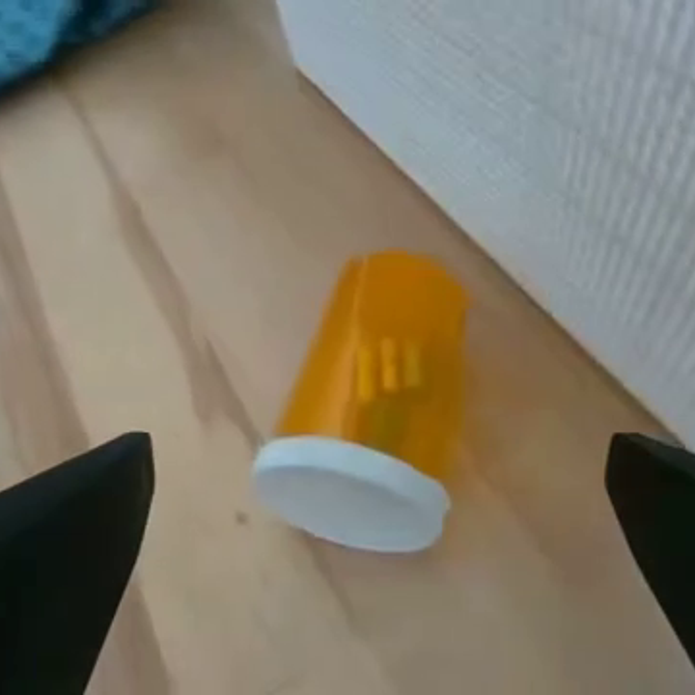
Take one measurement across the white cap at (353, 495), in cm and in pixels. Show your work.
Real span ≈ 4.3 cm
Opposite edges: (256, 466), (442, 522)
Apparent span = √((442 - 256)² + (522 - 466)²) = 194 px
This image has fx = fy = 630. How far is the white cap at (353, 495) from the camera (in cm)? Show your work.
Depth = focal length · real span / apparent span = 630 · 4.3 / 194 = 14.0 cm
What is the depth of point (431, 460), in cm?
14.5
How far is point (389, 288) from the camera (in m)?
0.163
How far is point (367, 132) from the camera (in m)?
0.247
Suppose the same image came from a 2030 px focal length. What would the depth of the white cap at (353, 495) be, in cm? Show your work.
Depth = focal length · real span / apparent span = 2030 · 4.3 / 194 = 45.0 cm
